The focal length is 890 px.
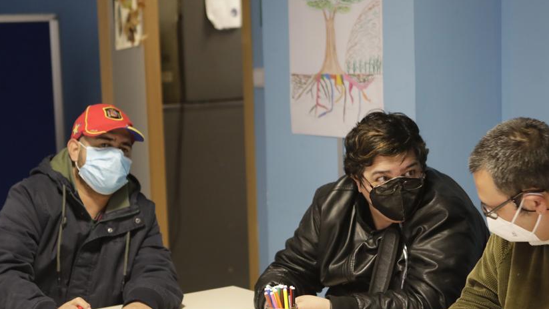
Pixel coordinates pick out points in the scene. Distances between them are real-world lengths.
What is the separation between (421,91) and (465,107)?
0.82 feet

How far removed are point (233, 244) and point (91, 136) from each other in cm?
313

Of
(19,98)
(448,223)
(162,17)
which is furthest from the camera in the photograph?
(162,17)

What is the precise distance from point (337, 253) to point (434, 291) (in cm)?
36

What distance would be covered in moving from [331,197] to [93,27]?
9.31 ft

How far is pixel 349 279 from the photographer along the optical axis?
2.54m

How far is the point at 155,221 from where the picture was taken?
2966mm

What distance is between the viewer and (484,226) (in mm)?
2543

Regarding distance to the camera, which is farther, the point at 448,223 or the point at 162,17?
the point at 162,17

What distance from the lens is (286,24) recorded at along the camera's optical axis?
148 inches

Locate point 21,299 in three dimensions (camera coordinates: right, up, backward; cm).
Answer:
(-70, -40, -247)

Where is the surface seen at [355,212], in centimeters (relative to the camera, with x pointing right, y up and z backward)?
(24, -17, -259)

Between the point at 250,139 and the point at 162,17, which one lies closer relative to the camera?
the point at 250,139

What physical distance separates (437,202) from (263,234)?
7.75ft

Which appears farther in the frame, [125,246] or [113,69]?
[113,69]

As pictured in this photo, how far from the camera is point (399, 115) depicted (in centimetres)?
253

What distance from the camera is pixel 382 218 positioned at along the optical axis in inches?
100

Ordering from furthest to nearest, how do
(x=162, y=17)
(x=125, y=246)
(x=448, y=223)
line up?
1. (x=162, y=17)
2. (x=125, y=246)
3. (x=448, y=223)

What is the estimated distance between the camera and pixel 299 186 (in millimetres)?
3811

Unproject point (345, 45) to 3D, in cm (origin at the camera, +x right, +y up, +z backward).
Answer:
(28, 43, -345)

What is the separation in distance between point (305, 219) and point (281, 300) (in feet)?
1.88

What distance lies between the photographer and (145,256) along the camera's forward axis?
2857mm

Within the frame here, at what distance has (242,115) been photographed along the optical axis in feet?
19.2
